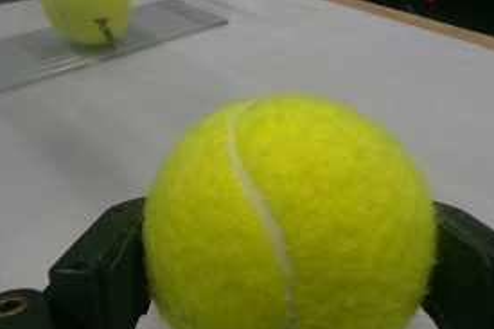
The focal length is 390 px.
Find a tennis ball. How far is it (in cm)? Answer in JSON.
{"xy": [290, 209], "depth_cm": 6.9}
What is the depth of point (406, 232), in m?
0.07
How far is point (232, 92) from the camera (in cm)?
27.3
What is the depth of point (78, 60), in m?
0.30
